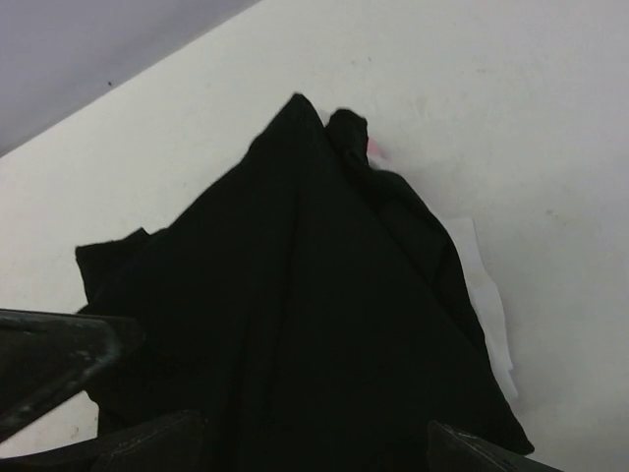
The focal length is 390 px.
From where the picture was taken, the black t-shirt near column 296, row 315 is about 244 millimetres away.
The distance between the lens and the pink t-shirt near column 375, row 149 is 277 millimetres.
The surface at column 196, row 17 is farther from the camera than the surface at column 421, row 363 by 134 millimetres.
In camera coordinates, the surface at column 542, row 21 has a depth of 242 millimetres.
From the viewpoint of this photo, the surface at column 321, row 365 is 233 millimetres away.
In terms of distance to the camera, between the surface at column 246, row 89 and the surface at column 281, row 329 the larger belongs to the surface at column 246, row 89.
